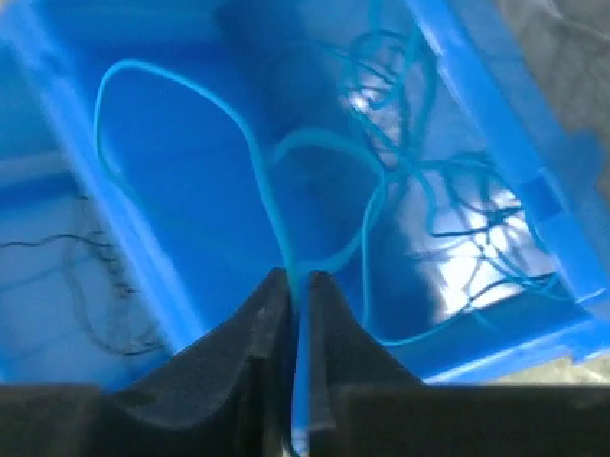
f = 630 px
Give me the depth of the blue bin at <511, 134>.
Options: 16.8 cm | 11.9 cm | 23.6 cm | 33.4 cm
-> 16.8 cm
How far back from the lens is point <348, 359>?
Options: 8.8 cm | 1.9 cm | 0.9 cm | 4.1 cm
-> 8.8 cm
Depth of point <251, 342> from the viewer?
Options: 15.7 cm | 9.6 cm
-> 9.6 cm
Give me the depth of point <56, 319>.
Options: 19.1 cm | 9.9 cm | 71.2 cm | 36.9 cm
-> 36.9 cm
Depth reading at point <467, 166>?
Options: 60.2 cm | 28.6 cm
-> 28.6 cm
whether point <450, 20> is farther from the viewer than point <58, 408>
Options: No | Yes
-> Yes
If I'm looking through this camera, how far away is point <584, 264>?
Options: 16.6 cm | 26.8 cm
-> 16.6 cm
